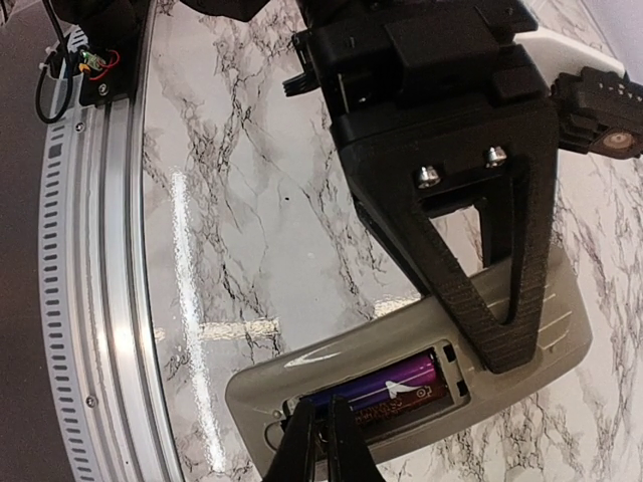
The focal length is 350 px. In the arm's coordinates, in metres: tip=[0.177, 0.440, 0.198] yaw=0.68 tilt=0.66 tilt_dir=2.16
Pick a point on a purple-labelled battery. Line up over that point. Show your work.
Purple-labelled battery: at (365, 392)
Spot straight below the gripper: (321, 411)
Offset right in the picture ≈ 0.014 m
Offset up in the picture ≈ 0.004 m
Picture right, in the arm's axes = (cos(yaw), sin(yaw)) = (cos(0.68), sin(0.68)) = (0.778, 0.629)
Picture up, in the arm's axes = (-sin(yaw), cos(yaw)) = (-0.629, 0.778)
Move = offset right · picture right + offset up · picture up = 0.014 · (0.778, 0.629) + 0.004 · (-0.629, 0.778) = (0.008, 0.012) m
Target = tip + move = (0.177, 0.440) + (0.008, 0.012) = (0.185, 0.452) m
Length of the move = √(0.008² + 0.012²) = 0.014 m
Already lined up (within 0.02 m)? 0.014 < 0.02, so yes
